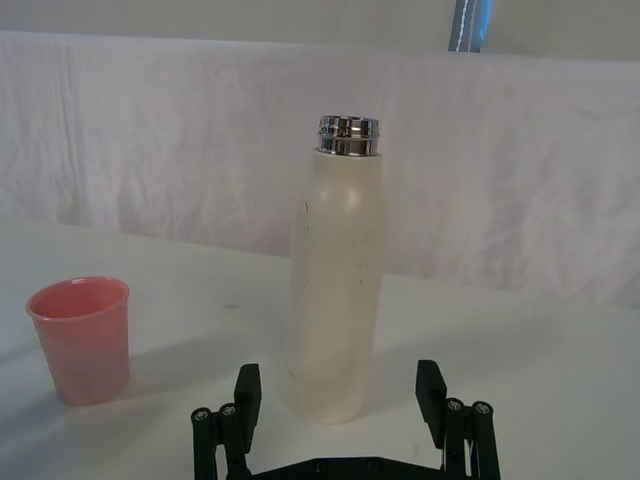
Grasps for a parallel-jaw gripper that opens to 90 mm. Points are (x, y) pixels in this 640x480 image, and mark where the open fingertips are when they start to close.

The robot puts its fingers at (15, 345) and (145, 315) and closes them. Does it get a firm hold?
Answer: Yes

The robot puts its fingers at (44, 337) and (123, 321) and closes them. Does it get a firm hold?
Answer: No

